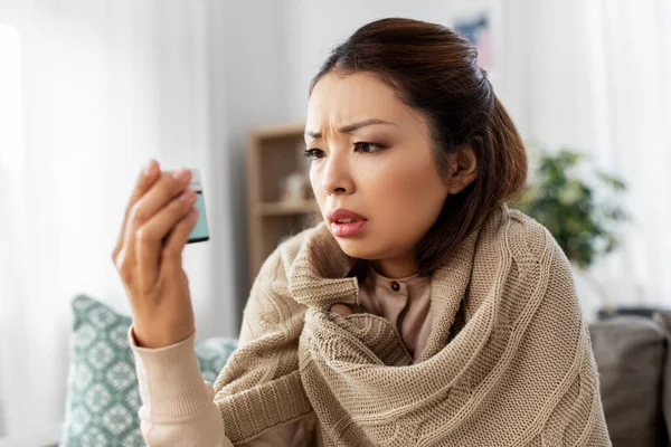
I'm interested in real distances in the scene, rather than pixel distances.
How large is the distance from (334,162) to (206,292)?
230 cm

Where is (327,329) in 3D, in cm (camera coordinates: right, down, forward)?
(-1, 16, 101)

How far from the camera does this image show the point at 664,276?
115 inches

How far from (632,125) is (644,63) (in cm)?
27

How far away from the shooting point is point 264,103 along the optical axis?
3.93 metres

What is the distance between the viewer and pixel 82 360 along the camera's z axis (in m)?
1.56

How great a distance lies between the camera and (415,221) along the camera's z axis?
3.36 ft

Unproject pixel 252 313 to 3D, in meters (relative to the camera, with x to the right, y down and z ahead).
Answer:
(-0.14, 0.15, 1.17)

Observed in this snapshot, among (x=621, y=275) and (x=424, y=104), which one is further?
(x=621, y=275)

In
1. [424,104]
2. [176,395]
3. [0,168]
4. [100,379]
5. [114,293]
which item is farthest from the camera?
[114,293]

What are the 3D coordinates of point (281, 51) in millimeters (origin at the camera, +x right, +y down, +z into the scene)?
(-324, -1027, 4090)

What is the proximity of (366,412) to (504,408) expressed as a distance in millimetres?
203

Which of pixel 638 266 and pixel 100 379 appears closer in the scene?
pixel 100 379

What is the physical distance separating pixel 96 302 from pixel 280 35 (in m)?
2.80

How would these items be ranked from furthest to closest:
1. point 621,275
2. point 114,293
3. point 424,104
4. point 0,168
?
point 621,275 → point 114,293 → point 0,168 → point 424,104

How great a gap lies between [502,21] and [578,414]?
2680 mm

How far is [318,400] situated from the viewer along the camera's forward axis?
1070 millimetres

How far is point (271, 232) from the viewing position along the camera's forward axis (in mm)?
3662

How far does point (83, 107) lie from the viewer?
99.4 inches

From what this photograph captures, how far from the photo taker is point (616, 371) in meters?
1.55

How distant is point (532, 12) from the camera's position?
327cm

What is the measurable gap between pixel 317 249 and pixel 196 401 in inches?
14.2

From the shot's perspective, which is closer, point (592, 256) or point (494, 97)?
point (494, 97)
